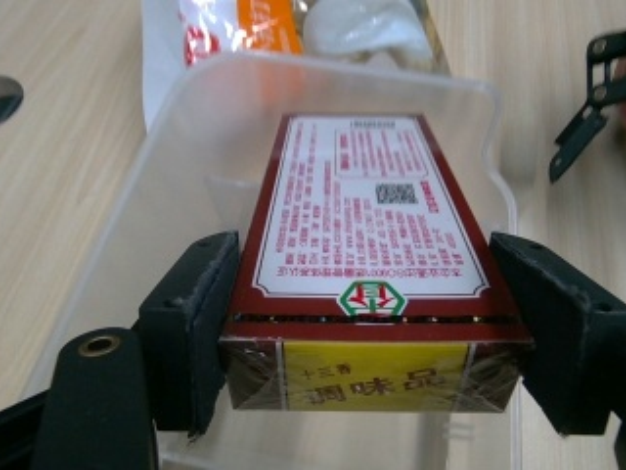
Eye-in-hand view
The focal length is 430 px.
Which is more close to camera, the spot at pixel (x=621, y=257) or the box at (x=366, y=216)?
box at (x=366, y=216)
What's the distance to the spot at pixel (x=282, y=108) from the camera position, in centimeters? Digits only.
19
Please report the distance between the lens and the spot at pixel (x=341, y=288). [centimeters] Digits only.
9
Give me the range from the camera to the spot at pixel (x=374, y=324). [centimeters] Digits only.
8
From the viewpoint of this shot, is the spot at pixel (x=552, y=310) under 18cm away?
yes
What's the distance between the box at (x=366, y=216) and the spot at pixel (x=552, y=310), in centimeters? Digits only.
5
